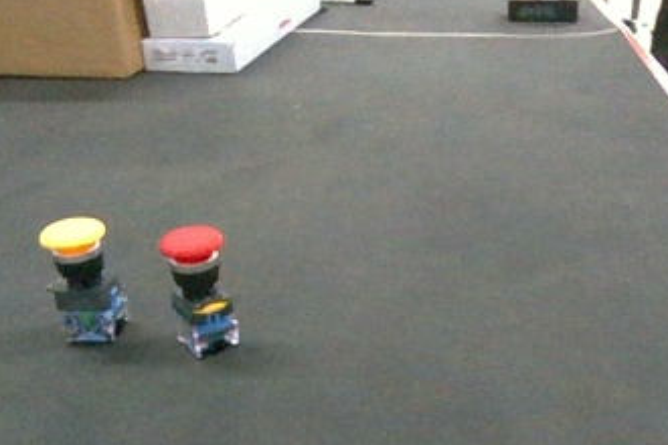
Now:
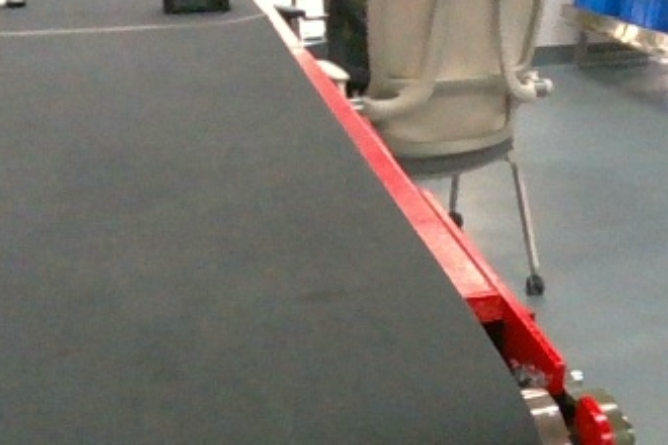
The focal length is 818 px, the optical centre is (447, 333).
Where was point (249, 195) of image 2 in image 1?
[643, 275]
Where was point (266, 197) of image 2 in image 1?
[663, 280]
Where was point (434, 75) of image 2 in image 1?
out of view
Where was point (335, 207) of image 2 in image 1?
out of view
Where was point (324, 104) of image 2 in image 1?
out of view
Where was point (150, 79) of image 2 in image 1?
[505, 101]
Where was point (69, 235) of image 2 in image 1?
[438, 303]
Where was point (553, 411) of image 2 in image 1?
out of view
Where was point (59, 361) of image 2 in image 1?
out of view
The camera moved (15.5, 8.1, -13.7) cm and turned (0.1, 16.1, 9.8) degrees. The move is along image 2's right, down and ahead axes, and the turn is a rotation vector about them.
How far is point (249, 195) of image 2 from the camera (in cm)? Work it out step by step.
Match in image 1: (643, 275)
Lens distortion: small
With the camera's turn undone = (643, 275) rotated by (-0.1, -16.1, -9.8) degrees = (398, 266)
Shift in x = 398 − 249 = 149 px
Pixels from centre = 398 − 447 = -49 px
Depth = (focal length × move right − pixels from centre × move ahead) / shift = (818 × 15.5 − (-49) × (-13.7)) / 149 = (12679 − 671.3) / 149 = 12007.7 / 149 = 80.6 cm
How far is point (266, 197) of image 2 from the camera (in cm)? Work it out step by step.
Match in image 1: (663, 280)
Lens distortion: small
With the camera's turn undone = (663, 280) rotated by (-0.1, -16.1, -9.8) degrees = (418, 268)
Shift in x = 418 − 266 = 152 px
Pixels from centre = 418 − 447 = -29 px
Depth = (focal length × move right − pixels from centre × move ahead) / shift = (818 × 15.5 − (-29) × (-13.7)) / 152 = (12679 − 397.3) / 152 = 12281.7 / 152 = 80.8 cm
